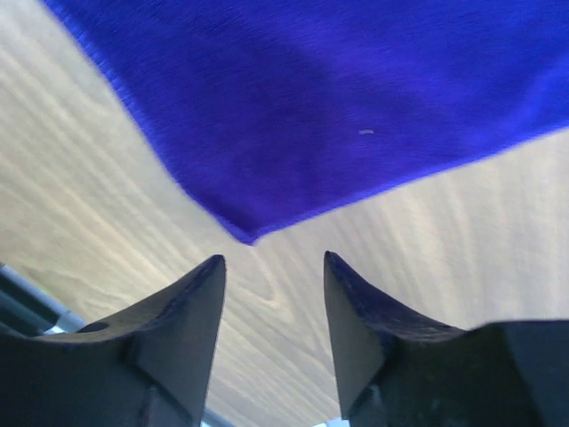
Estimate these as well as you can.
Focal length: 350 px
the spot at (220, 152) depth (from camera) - 0.171 m
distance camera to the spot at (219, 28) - 0.140 m
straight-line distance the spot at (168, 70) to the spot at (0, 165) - 0.095 m
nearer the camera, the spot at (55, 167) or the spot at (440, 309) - The spot at (55, 167)
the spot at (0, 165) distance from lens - 0.164 m
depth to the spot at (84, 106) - 0.153 m
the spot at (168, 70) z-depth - 0.147 m
